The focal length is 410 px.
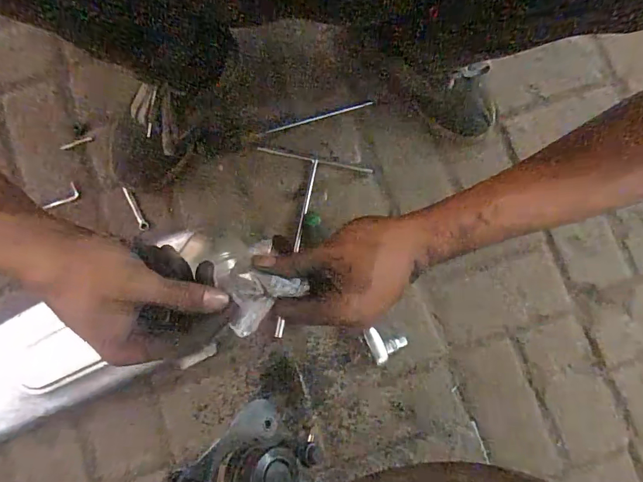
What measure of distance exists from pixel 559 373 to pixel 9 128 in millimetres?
917

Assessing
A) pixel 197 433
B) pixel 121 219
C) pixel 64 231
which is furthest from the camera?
pixel 121 219

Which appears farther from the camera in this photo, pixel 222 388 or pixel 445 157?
pixel 445 157

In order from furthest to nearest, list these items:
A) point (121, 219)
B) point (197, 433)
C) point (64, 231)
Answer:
point (121, 219) > point (197, 433) > point (64, 231)

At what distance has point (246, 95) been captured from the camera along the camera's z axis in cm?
63.8

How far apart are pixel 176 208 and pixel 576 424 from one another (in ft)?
2.211

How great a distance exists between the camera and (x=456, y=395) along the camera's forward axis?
61.0cm

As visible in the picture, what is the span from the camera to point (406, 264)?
32.0 centimetres

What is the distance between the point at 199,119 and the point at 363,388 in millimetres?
464

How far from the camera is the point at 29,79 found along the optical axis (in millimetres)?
661

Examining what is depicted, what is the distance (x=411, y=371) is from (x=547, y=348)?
208mm

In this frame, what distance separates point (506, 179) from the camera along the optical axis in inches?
12.37

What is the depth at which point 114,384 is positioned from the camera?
58.2 cm

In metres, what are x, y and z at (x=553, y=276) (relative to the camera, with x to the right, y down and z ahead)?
(0.359, 0.056, 0.642)

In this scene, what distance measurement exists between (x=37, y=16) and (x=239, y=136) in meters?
0.276

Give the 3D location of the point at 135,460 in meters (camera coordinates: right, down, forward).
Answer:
(-0.258, 0.305, 0.576)

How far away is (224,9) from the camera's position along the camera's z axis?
59.1 centimetres

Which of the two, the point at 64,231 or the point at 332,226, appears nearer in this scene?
the point at 64,231

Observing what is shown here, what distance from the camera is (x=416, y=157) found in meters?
0.670

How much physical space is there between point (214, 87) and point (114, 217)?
25.6 centimetres

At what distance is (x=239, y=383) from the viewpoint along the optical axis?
59.7 cm

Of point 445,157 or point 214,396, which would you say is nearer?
point 214,396

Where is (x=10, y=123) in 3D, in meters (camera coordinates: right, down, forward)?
(-0.482, -0.182, 0.642)
